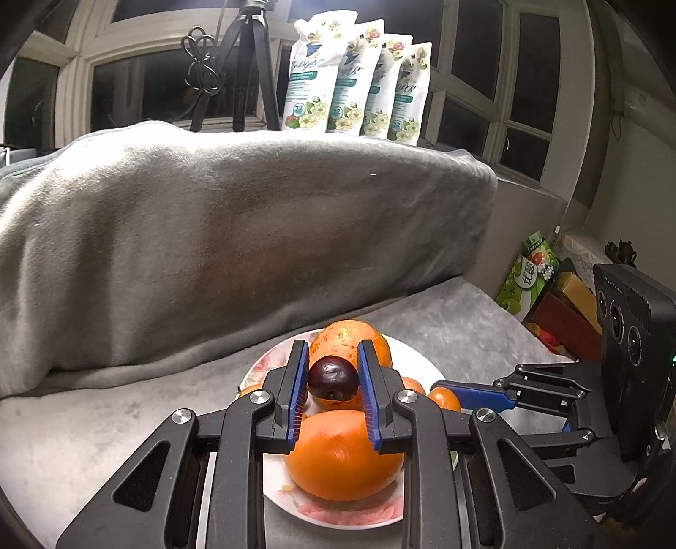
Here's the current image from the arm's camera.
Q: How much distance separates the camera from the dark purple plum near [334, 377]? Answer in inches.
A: About 4.3 inches from the camera.
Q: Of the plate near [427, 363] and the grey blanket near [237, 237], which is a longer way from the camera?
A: I'd go with the plate.
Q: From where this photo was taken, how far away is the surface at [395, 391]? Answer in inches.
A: Depth: 3.4 inches.
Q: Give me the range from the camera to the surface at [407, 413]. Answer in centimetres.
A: About 7.3 centimetres from the camera.
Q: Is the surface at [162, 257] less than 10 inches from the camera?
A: yes
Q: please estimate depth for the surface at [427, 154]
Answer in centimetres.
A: Roughly 25.6 centimetres from the viewpoint.
